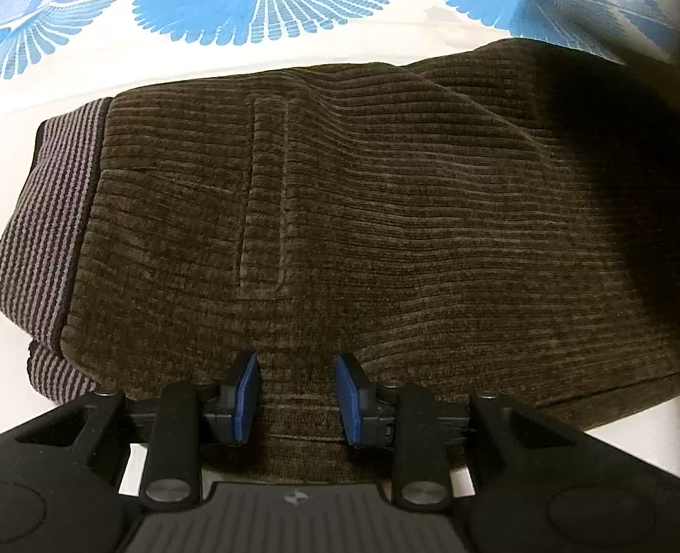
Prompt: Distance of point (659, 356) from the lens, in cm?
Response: 18.3 cm

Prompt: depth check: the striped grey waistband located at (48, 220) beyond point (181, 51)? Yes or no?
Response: No

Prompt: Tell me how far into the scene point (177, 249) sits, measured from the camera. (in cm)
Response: 16.1 cm

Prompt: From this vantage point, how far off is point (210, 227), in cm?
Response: 16.9 cm

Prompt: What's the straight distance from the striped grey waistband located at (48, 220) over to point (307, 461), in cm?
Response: 13.5 cm

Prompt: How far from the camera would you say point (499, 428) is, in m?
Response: 0.082 m

